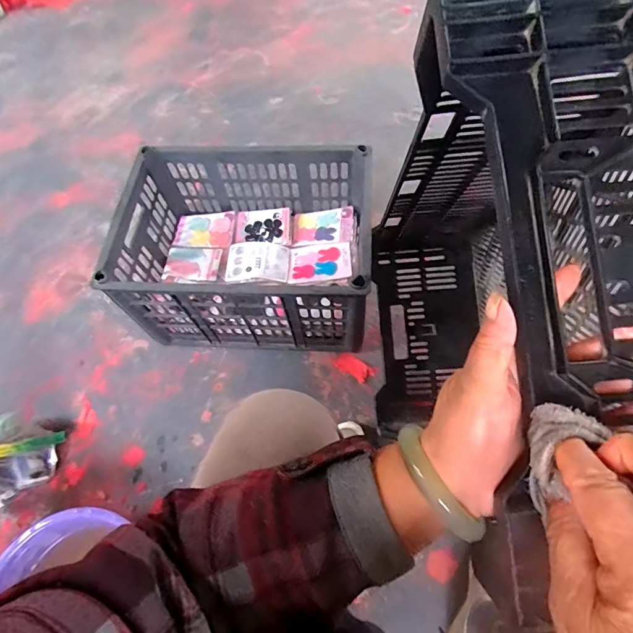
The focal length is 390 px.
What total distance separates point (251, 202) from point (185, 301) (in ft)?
1.055

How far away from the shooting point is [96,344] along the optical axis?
951mm

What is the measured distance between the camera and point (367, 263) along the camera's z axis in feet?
2.148

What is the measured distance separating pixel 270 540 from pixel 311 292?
0.450 meters

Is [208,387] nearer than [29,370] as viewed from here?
Yes

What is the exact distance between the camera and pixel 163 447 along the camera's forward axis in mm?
818

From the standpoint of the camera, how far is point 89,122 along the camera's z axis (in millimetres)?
1309

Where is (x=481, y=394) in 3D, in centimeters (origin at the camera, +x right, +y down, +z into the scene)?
(8.9, 4.2, 21.2)

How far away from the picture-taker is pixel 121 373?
913mm

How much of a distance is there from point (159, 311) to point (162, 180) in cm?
28.7

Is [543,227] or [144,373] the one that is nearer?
[543,227]

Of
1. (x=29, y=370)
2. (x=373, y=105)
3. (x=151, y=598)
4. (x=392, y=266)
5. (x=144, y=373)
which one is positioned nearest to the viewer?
(x=151, y=598)

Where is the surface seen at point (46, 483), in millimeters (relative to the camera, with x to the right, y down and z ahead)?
(-550, 341, 801)

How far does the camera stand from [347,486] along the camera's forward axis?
0.244 metres

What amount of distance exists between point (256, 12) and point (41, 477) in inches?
62.42

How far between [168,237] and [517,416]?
33.85 inches

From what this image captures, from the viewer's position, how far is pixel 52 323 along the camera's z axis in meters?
1.022

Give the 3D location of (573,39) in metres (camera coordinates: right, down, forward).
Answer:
(0.165, -0.178, 0.253)

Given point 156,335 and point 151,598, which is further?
point 156,335

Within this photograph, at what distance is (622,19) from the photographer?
0.831 ft

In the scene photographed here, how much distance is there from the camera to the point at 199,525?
0.852 feet

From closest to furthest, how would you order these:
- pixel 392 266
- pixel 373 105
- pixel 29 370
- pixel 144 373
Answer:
pixel 392 266, pixel 144 373, pixel 29 370, pixel 373 105

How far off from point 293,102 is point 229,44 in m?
0.424
